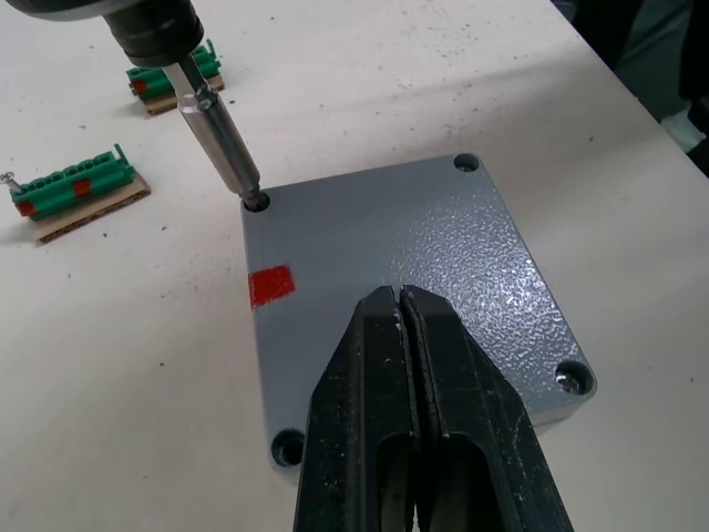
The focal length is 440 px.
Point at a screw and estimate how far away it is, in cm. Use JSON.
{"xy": [6, 177], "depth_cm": 17.6}
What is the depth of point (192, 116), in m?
0.100
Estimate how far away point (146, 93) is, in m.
0.231
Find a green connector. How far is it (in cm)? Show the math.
Location: (45, 196)
Edges: (66, 169), (80, 201)
Apparent size = sqrt((80 - 66)**2 + (201 - 169)**2) = 35 px
Real size ~ 1.5 cm
Distance = focal length * real size / apparent size = 440 * 1.5 / 35 = 18.9 cm
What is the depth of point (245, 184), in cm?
11.9
